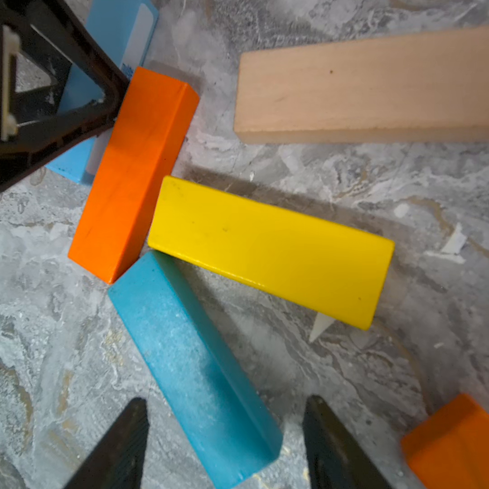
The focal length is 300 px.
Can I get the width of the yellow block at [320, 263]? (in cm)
About 2.9 cm
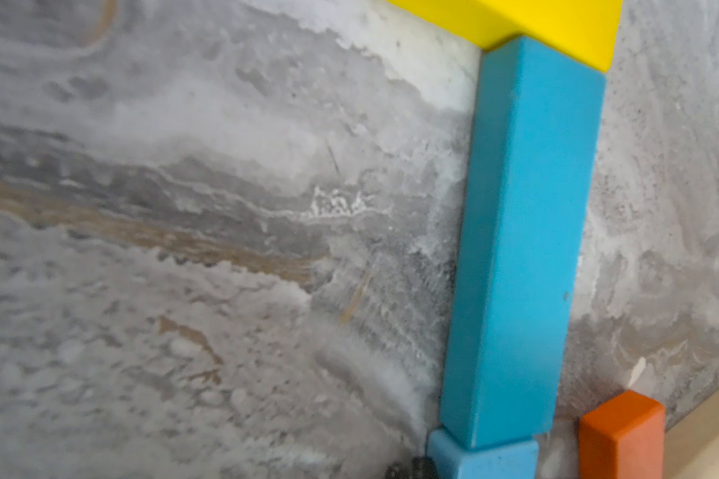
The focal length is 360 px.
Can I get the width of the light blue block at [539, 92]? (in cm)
About 3.0 cm
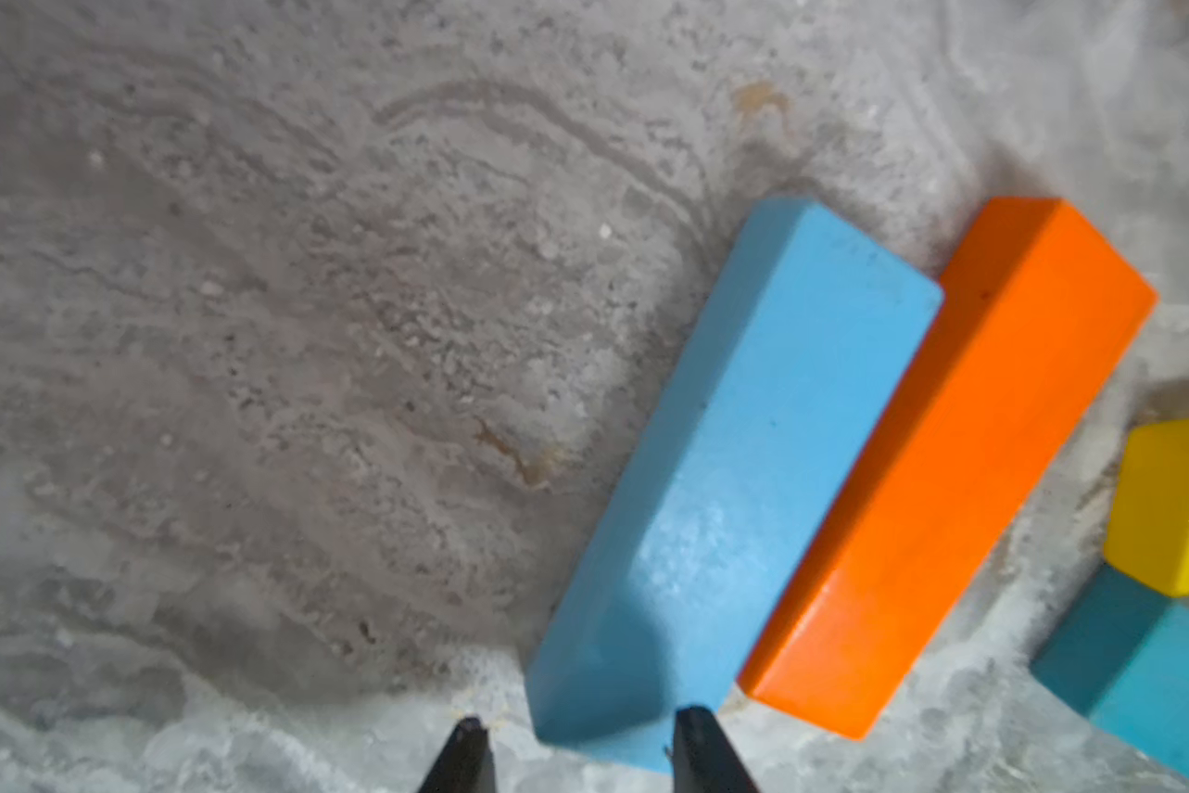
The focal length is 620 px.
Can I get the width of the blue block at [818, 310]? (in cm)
About 2.9 cm
